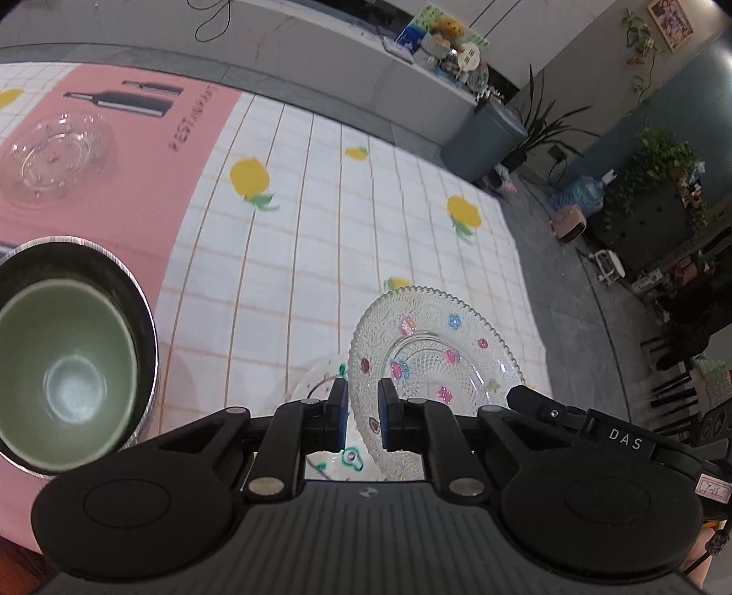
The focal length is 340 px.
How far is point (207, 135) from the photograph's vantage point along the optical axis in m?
0.340

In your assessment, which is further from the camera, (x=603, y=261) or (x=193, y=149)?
(x=603, y=261)

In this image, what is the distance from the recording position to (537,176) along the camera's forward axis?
81.10 inches

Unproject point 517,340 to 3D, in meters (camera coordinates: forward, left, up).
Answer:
(0.463, -0.222, -0.050)

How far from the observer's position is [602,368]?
1.507 meters

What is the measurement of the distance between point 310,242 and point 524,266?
136.3cm

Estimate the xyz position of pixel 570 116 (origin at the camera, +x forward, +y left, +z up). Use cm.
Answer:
(149.0, -119.2, 110.0)

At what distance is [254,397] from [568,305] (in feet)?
5.668

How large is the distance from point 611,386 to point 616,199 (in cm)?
140.5

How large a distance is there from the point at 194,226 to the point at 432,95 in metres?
1.427

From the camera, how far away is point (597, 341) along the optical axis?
5.230 feet

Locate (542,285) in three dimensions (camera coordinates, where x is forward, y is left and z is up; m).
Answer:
(1.472, -0.846, 0.099)

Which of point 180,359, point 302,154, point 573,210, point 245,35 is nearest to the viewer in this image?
point 180,359

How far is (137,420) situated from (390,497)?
13.4 centimetres

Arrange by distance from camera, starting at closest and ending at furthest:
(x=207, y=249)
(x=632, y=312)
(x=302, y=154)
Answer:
(x=207, y=249) < (x=302, y=154) < (x=632, y=312)

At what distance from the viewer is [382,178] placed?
46.7 cm

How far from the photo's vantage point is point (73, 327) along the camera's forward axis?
133 mm

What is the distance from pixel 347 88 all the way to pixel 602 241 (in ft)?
7.162

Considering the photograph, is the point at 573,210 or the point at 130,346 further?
the point at 573,210

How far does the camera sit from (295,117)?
0.437 m

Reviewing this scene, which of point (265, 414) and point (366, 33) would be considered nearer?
point (265, 414)

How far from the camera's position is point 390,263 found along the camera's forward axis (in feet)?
1.300

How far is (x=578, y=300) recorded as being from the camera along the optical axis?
1.655m
